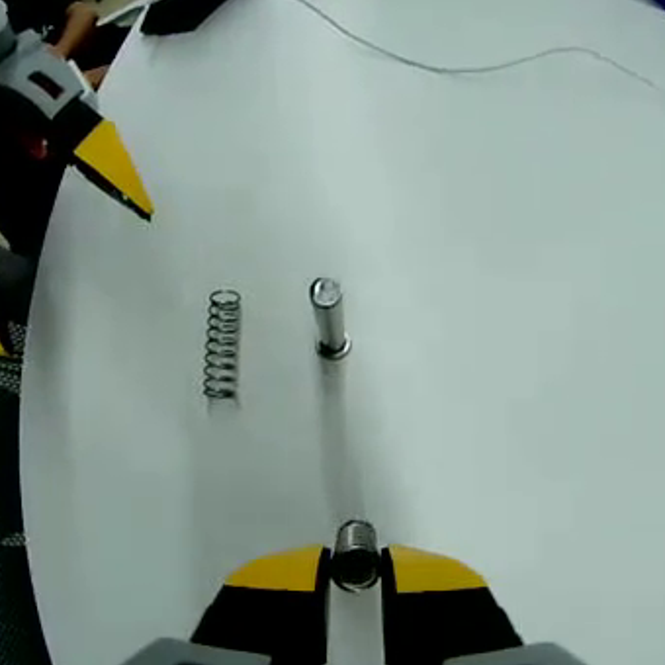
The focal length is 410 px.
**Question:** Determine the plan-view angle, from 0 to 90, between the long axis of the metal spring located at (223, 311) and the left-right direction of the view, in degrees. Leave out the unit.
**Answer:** 88

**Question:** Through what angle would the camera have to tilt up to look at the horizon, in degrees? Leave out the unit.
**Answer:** 69

